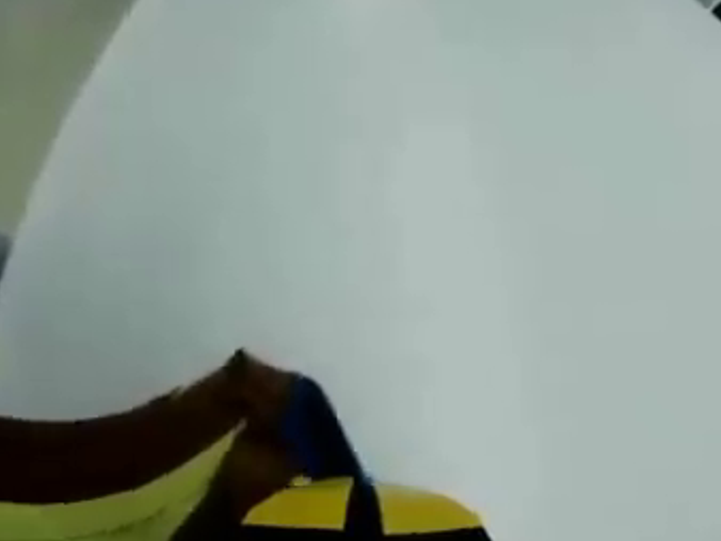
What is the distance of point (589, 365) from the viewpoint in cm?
22.0

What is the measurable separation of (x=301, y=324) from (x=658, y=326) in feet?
0.705

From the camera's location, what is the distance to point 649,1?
63.1cm

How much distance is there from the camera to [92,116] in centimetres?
28.2

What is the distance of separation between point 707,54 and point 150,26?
32.53 inches

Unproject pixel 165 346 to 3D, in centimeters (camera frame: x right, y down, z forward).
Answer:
(-9.4, 3.6, 20.2)

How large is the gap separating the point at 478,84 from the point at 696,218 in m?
0.215

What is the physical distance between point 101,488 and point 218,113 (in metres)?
0.244

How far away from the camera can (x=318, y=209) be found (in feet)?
0.832

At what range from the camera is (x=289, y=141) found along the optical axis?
281 millimetres

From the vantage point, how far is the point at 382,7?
403 mm

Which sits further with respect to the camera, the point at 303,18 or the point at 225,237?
the point at 303,18

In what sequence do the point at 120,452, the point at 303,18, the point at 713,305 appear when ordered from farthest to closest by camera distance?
the point at 303,18 > the point at 713,305 > the point at 120,452

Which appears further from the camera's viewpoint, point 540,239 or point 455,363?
point 540,239

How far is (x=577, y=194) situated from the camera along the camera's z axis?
287 millimetres

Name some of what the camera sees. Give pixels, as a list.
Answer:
- brown-and-yellow garment (9, 516)

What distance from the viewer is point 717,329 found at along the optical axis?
24.3cm

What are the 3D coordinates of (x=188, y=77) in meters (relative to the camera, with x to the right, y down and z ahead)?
(-0.133, -0.150, 0.312)
